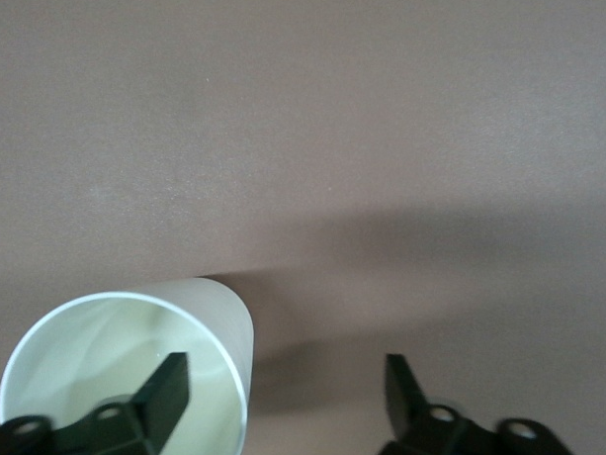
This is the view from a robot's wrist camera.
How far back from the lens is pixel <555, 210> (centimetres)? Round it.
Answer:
That's 19 cm.
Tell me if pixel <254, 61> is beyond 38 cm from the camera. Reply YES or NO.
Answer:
NO.
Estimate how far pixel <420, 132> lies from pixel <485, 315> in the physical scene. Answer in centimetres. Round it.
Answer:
My estimate is 10 cm.
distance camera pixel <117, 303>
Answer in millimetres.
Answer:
Around 169 mm.
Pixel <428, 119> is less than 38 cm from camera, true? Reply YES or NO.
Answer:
YES.
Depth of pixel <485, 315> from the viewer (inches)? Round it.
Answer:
About 8 in from the camera.
